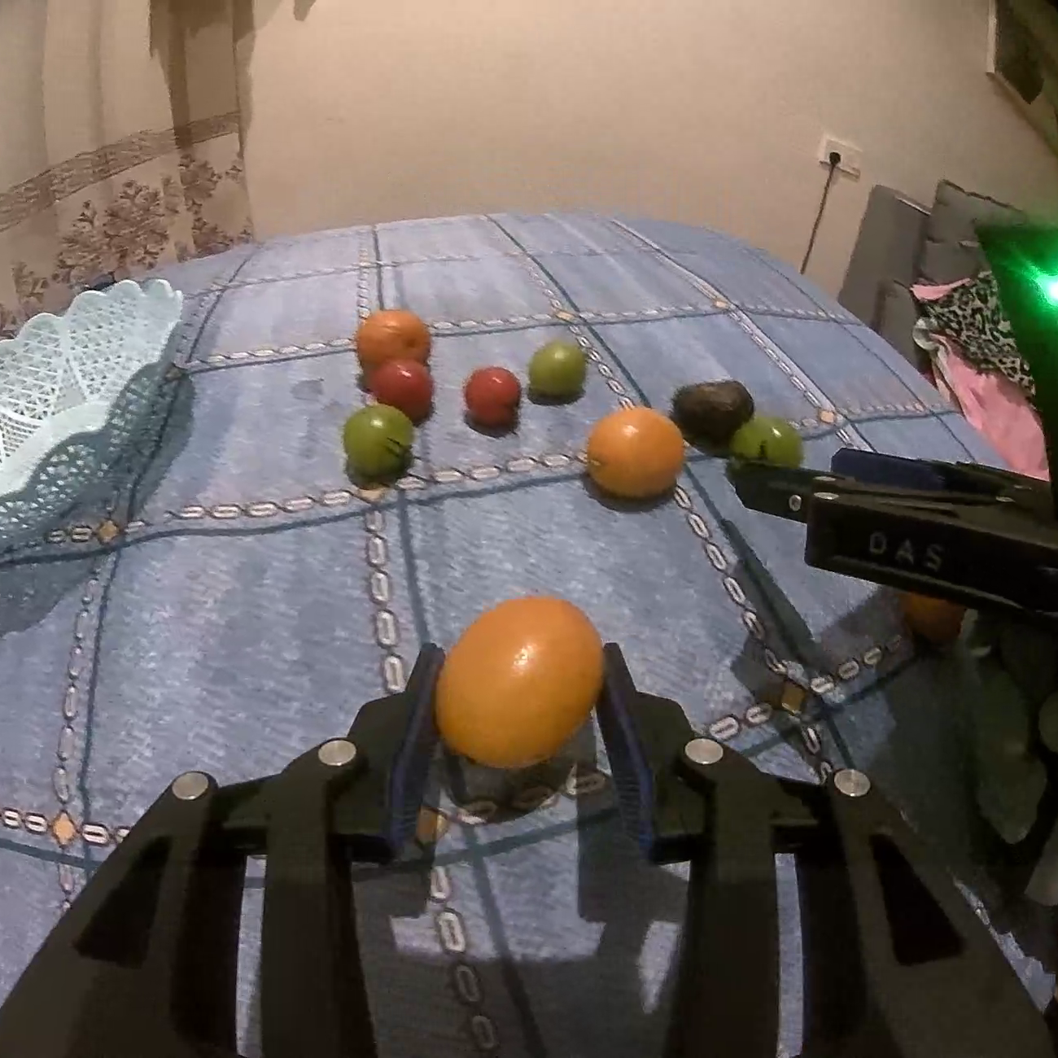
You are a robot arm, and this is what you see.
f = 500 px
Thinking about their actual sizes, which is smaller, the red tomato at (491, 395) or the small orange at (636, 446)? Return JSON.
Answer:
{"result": "red tomato"}
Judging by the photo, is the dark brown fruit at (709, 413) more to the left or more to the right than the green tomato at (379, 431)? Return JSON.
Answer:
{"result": "right"}
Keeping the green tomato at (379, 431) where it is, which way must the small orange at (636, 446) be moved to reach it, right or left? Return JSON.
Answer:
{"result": "left"}
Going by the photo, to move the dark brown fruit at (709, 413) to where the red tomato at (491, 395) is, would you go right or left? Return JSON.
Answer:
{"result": "left"}
